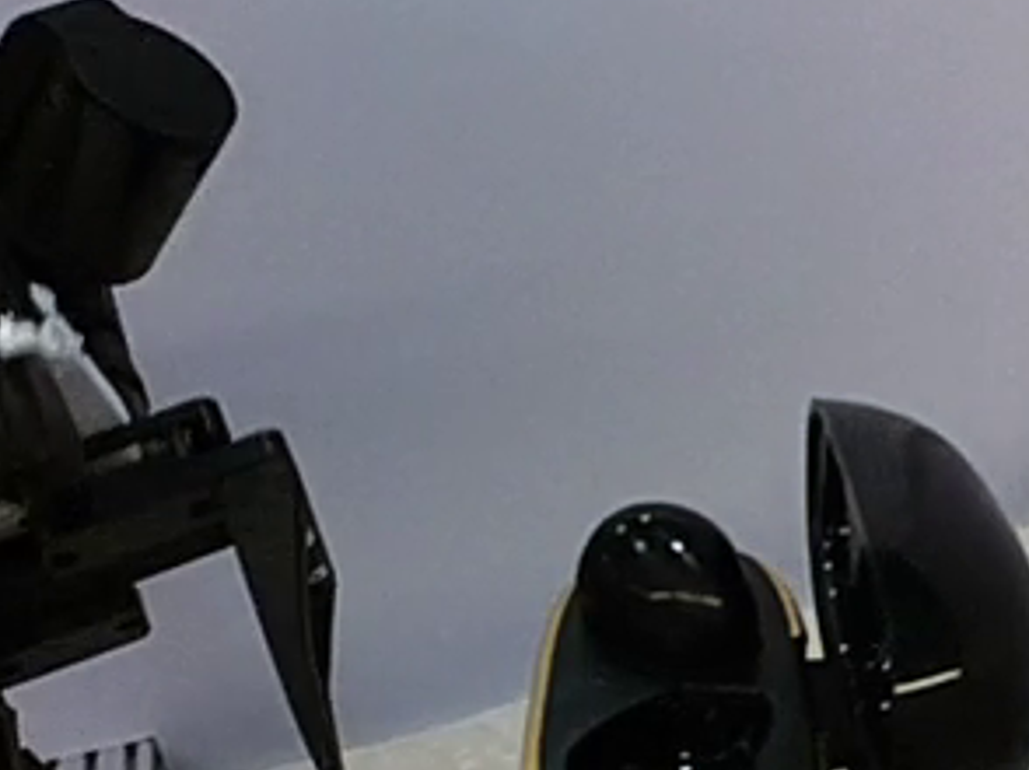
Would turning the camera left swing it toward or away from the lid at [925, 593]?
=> away from
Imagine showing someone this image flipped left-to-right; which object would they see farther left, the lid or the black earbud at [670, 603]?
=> the lid
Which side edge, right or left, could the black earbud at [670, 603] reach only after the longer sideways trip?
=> left
